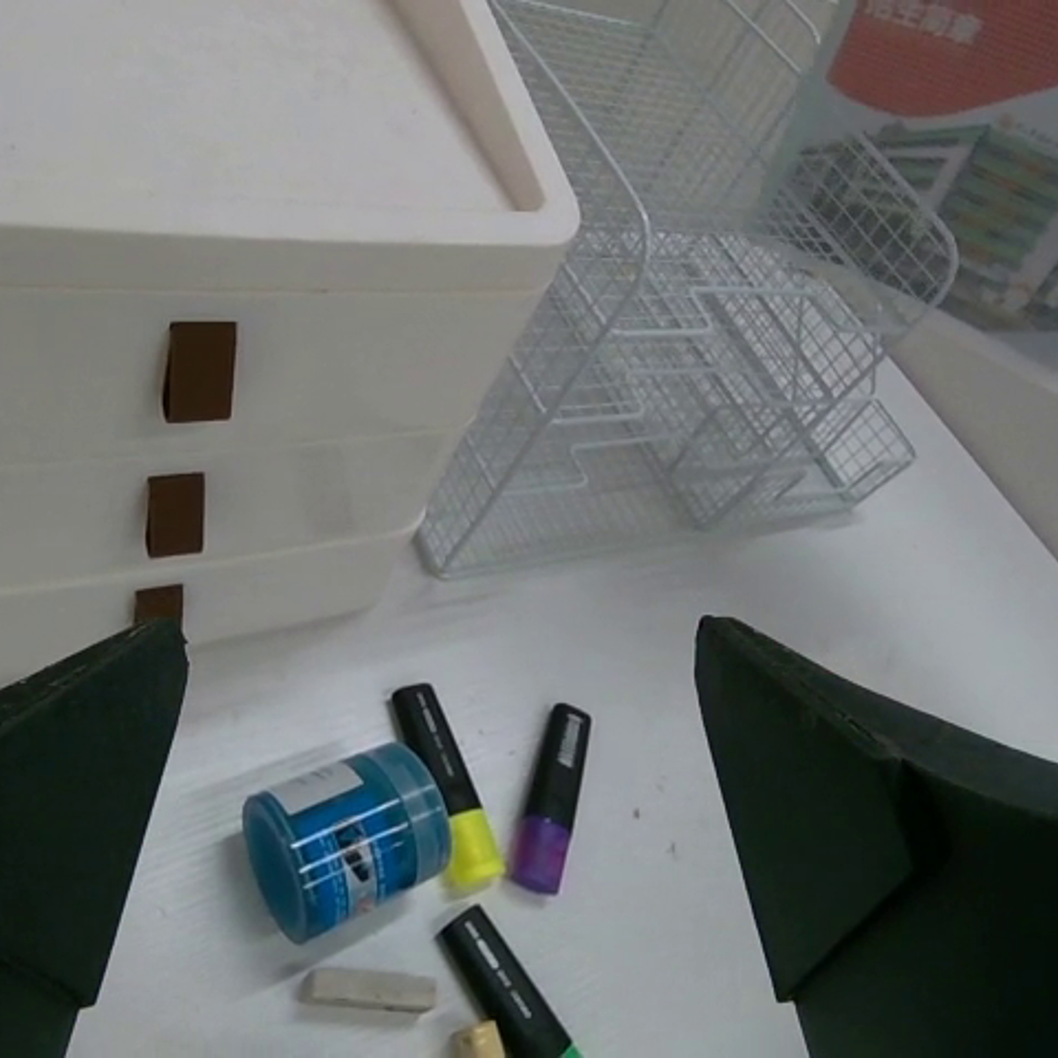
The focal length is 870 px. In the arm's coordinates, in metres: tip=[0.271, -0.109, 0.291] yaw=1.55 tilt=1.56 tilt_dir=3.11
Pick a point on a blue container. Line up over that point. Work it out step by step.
Blue container: pixel (355, 832)
Spot straight below the gripper: (213, 975)
Error right in the picture ≈ 0.042 m
Error up in the picture ≈ 0.045 m
Picture right, in the arm's axes = (cos(yaw), sin(yaw)) = (cos(1.55), sin(1.55)) = (0.021, 1.000)
Picture up, in the arm's axes = (-sin(yaw), cos(yaw)) = (-1.000, 0.021)
Move = error right · picture right + error up · picture up = 0.042 · (0.021, 1.000) + 0.045 · (-1.000, 0.021) = (-0.044, 0.043) m
Goal = tip + move = (0.271, -0.109) + (-0.044, 0.043) = (0.227, -0.066) m
Distance to move = √((-0.044)² + 0.043²) = 0.062 m
Lined up to begin with (within 0.02 m)? 0.062 ≥ 0.02, so no
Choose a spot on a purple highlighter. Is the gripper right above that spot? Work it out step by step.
Purple highlighter: pixel (545, 827)
Spot straight below the gripper: (213, 975)
Error right in the picture ≈ 0.150 m
Error up in the picture ≈ 0.076 m
Picture right, in the arm's axes = (cos(yaw), sin(yaw)) = (cos(1.55), sin(1.55)) = (0.021, 1.000)
Picture up, in the arm's axes = (-sin(yaw), cos(yaw)) = (-1.000, 0.021)
Move = error right · picture right + error up · picture up = 0.150 · (0.021, 1.000) + 0.076 · (-1.000, 0.021) = (-0.073, 0.152) m
Goal = tip + move = (0.271, -0.109) + (-0.073, 0.152) = (0.198, 0.043) m
Distance to move = √((-0.073)² + 0.152²) = 0.169 m
Lined up (within 0.02 m)? 0.169 ≥ 0.02, so no
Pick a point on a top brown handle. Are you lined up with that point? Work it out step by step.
Top brown handle: pixel (199, 391)
Spot straight below the gripper: (213, 975)
Error right in the picture ≈ -0.053 m
Error up in the picture ≈ 0.127 m
Picture right, in the arm's axes = (cos(yaw), sin(yaw)) = (cos(1.55), sin(1.55)) = (0.021, 1.000)
Picture up, in the arm's axes = (-sin(yaw), cos(yaw)) = (-1.000, 0.021)
Move = error right · picture right + error up · picture up = -0.053 · (0.021, 1.000) + 0.127 · (-1.000, 0.021) = (-0.128, -0.050) m
Goal = tip + move = (0.271, -0.109) + (-0.128, -0.050) = (0.143, -0.159) m
Distance to move = √((-0.128)² + (-0.050)²) = 0.137 m
Lined up (within 0.02 m)? 0.137 ≥ 0.02, so no
